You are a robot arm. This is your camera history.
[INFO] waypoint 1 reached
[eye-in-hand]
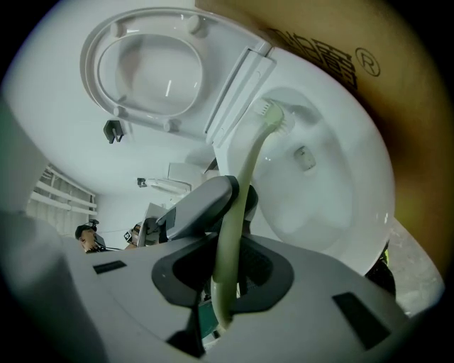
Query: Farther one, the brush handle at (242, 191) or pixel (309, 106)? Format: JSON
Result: {"result": "pixel (309, 106)"}
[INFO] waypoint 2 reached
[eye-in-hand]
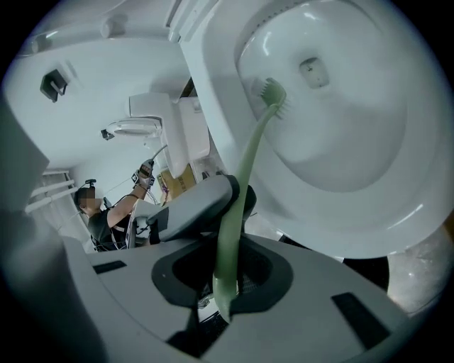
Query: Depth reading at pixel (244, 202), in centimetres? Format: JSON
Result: {"result_cm": 10.6}
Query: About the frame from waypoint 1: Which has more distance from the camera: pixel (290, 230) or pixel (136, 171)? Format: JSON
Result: {"result": "pixel (136, 171)"}
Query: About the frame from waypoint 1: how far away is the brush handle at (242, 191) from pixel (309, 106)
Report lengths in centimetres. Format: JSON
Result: {"result_cm": 30.3}
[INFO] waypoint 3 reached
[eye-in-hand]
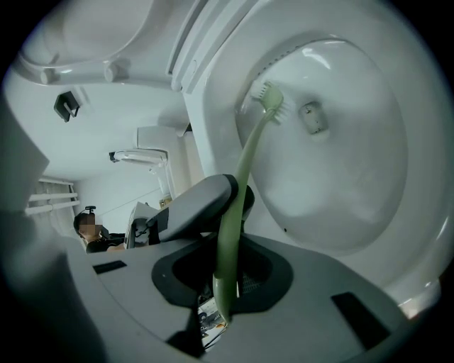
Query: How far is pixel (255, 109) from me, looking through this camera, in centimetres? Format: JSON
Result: {"result_cm": 24.0}
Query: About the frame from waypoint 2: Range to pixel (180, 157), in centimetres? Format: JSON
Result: {"result_cm": 90.5}
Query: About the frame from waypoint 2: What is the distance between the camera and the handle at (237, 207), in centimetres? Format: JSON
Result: {"result_cm": 9.9}
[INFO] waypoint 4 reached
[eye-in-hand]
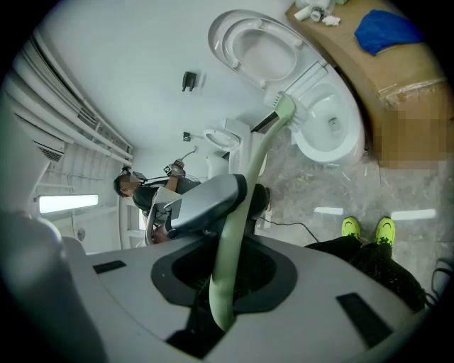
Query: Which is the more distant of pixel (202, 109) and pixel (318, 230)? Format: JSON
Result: {"result": "pixel (202, 109)"}
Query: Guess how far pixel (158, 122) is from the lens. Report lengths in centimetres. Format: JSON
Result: {"result_cm": 155.4}
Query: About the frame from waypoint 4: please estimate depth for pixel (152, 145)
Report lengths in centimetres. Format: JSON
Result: {"result_cm": 247.7}
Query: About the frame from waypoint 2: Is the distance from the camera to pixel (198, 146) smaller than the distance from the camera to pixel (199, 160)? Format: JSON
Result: {"result": true}
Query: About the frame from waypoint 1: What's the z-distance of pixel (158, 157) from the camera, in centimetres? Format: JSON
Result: {"result_cm": 115.0}
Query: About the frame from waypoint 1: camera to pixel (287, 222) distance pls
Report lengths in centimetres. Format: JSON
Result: {"result_cm": 29.6}
